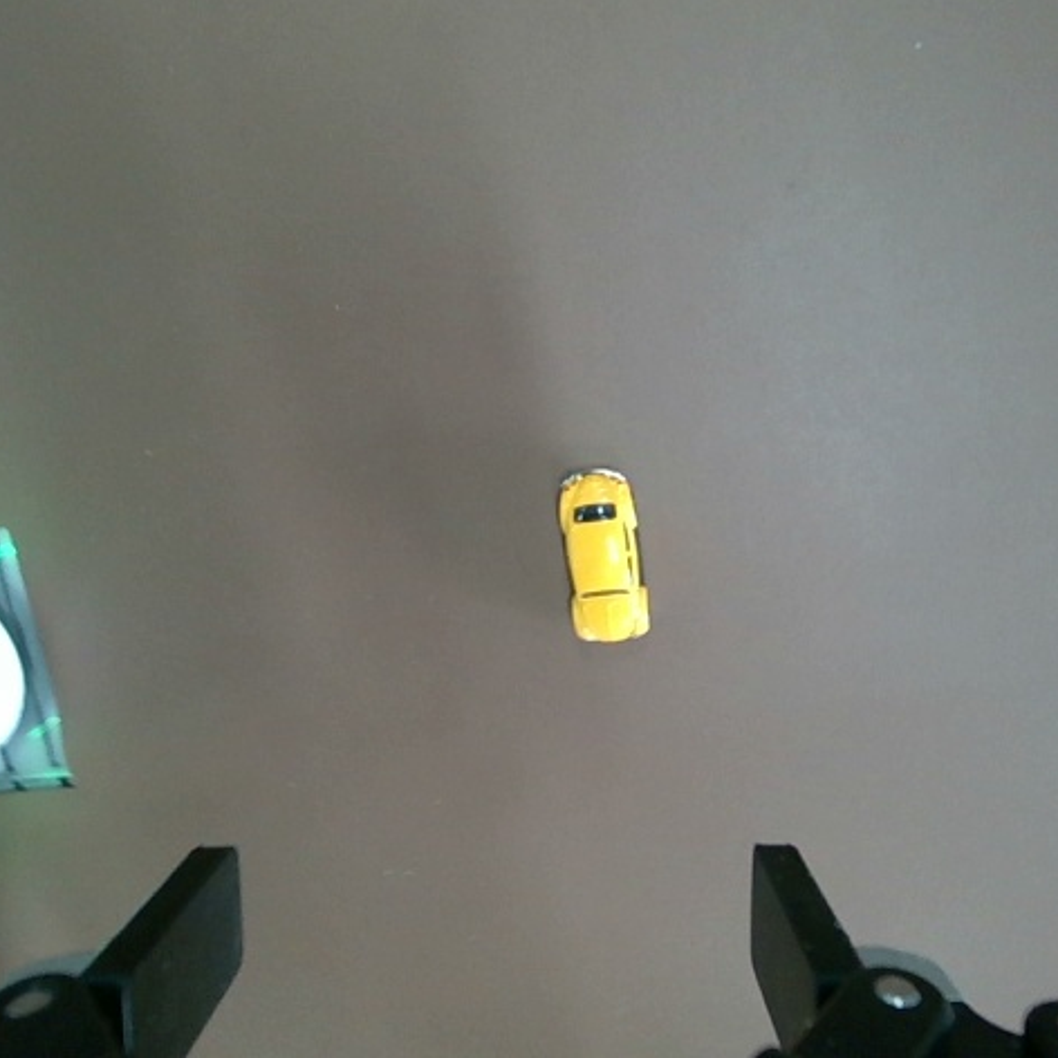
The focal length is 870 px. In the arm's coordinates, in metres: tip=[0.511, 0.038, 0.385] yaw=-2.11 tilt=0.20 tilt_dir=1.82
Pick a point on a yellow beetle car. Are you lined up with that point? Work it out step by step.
Yellow beetle car: at (595, 503)
Going straight down, the gripper lands at: (622, 493)
Offset right in the picture ~ -0.016 m
Offset up in the picture ~ -0.005 m
Picture right, in the arm's axes = (cos(yaw), sin(yaw)) = (cos(-2.11), sin(-2.11)) = (-0.513, -0.858)
Picture up, in the arm's axes = (-sin(yaw), cos(yaw)) = (0.858, -0.513)
Move = offset right * picture right + offset up * picture up = -0.016 * (-0.513, -0.858) + (-0.005) * (0.858, -0.513) = (0.004, 0.016) m
Goal = tip + move = (0.511, 0.038) + (0.004, 0.016) = (0.515, 0.054) m
Length of the move = sqrt(0.004**2 + 0.016**2) = 0.016 m
Lined up (within 0.02 m)? 0.016 < 0.02, so yes
